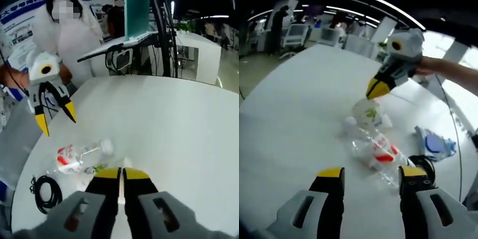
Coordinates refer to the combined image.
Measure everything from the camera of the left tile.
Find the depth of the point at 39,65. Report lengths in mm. 146 mm.
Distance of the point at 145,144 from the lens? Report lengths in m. 0.20 m.
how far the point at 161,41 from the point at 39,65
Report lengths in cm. 42 cm.
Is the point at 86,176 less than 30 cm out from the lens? Yes.
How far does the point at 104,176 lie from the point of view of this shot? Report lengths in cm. 8 cm.
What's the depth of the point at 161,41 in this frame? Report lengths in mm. 309 mm.
